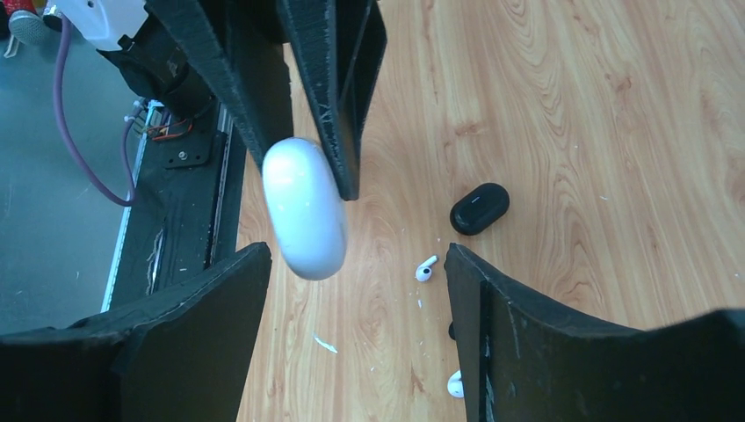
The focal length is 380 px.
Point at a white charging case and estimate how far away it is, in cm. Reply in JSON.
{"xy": [301, 192], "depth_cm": 12.5}
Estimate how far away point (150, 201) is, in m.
0.490
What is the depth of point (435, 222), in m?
0.412
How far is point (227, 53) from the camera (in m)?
0.129
